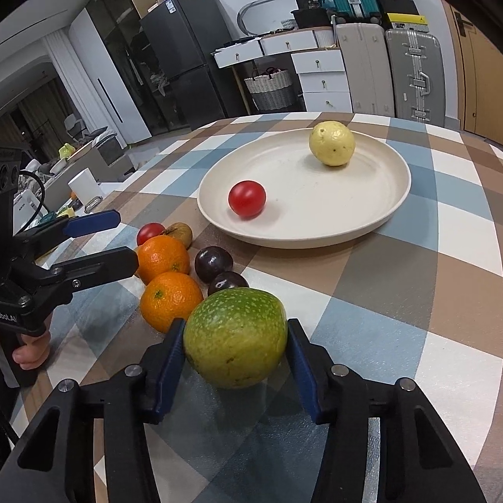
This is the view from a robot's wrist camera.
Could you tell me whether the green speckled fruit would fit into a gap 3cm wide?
nope
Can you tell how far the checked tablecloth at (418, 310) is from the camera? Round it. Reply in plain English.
That's 11cm.
